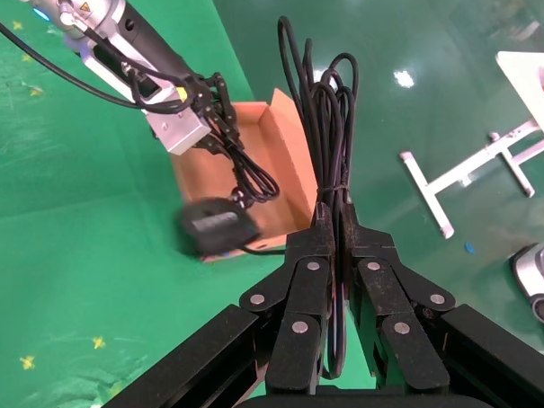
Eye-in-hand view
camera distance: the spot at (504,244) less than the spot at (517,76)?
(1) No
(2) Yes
1
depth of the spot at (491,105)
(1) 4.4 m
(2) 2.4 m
2
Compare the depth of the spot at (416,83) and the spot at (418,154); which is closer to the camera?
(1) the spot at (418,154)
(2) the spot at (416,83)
1
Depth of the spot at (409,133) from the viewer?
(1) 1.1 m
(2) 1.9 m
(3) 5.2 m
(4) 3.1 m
2
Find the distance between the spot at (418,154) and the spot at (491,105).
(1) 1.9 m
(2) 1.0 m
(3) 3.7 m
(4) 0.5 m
2
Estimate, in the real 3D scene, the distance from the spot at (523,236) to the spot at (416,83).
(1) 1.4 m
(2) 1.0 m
2
